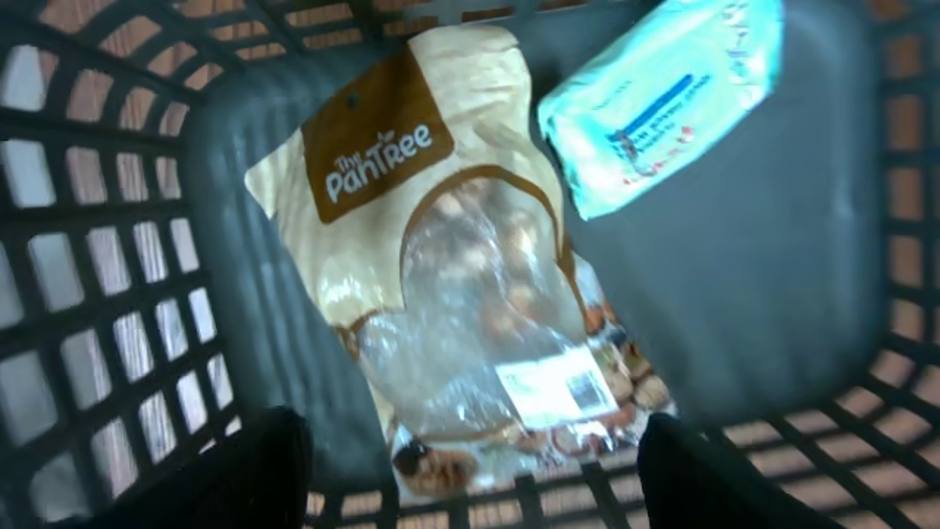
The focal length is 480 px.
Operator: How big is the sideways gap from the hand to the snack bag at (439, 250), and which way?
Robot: It comes to 1.3 cm to the left.
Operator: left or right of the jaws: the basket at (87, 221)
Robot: Should be left.
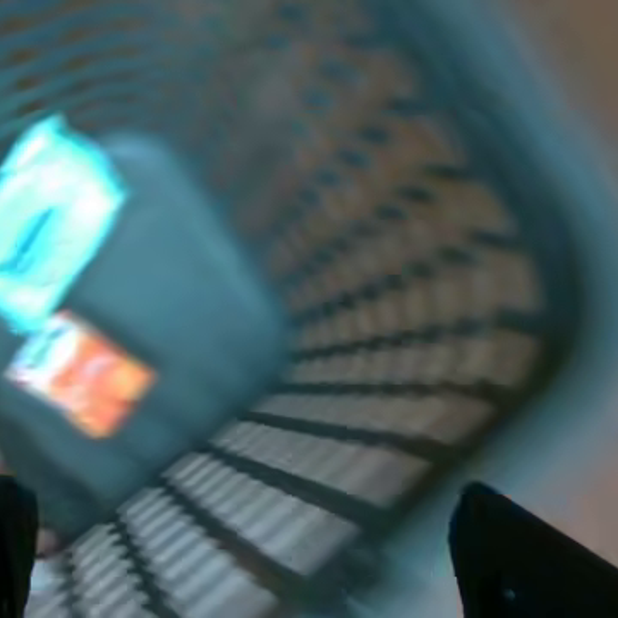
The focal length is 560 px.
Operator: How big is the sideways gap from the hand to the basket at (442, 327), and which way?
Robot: It comes to 9.8 cm to the right.
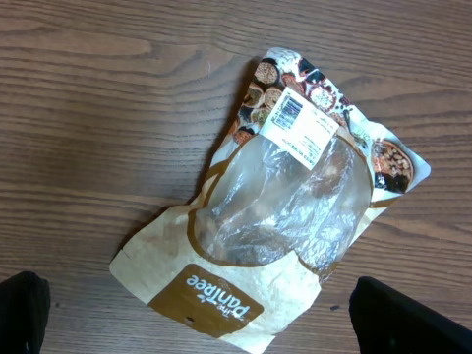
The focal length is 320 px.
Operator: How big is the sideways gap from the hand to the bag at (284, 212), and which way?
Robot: It comes to 6.1 cm to the right.
